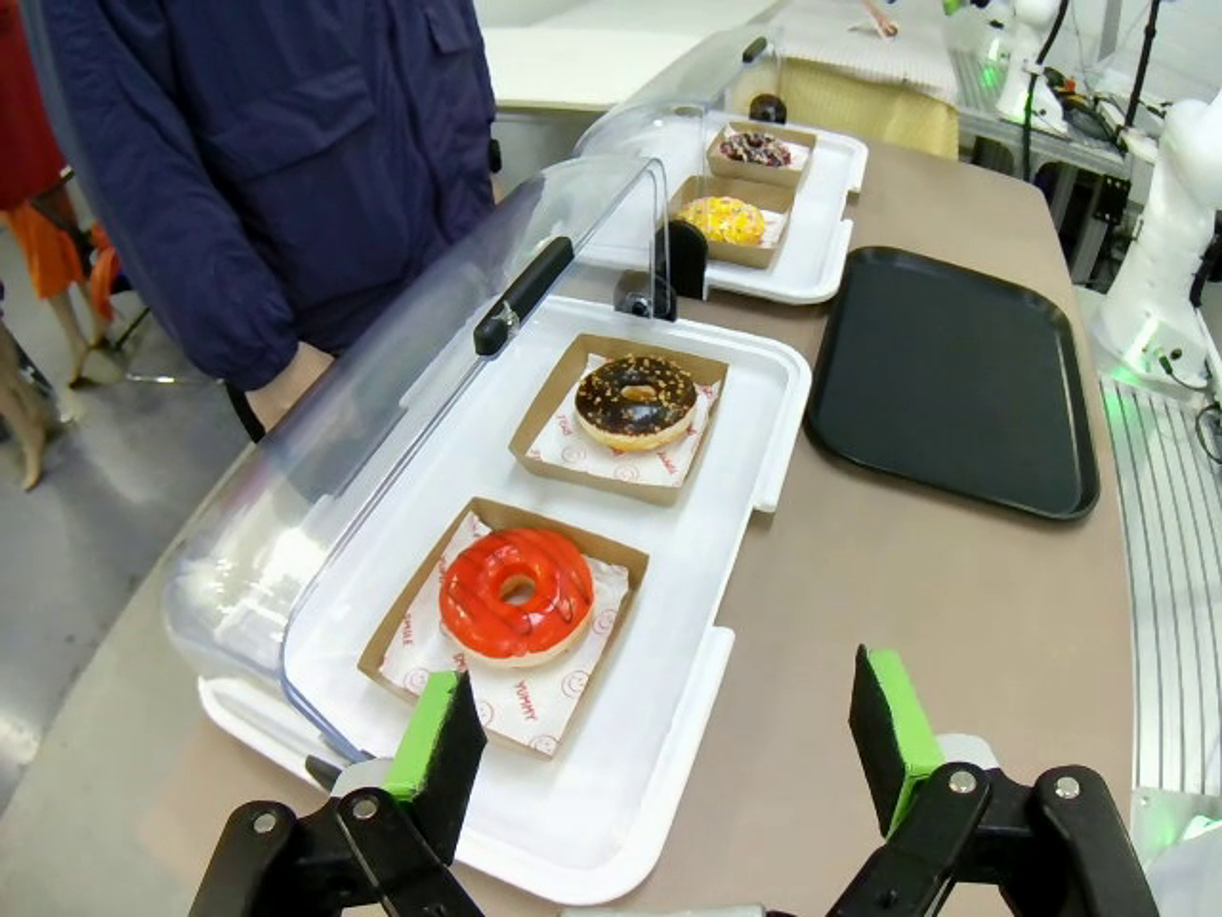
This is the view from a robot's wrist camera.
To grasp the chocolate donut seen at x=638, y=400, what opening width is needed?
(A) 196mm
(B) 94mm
(B)
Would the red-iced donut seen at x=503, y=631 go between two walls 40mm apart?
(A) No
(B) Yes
(A)
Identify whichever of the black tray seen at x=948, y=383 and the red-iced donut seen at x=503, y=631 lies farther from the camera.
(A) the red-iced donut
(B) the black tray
(B)
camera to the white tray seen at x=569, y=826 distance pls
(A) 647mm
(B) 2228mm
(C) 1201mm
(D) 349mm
(D)
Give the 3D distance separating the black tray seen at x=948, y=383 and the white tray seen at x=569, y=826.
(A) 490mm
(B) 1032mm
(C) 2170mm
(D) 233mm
(A)
